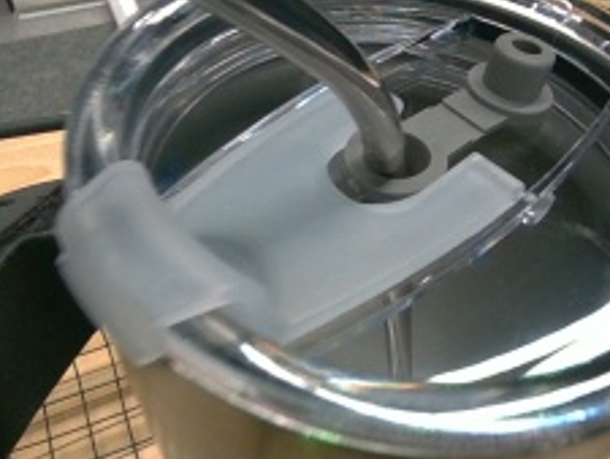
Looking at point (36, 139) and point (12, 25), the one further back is point (12, 25).
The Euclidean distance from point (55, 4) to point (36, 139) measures 1.395m.
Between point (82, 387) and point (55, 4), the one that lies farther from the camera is point (55, 4).
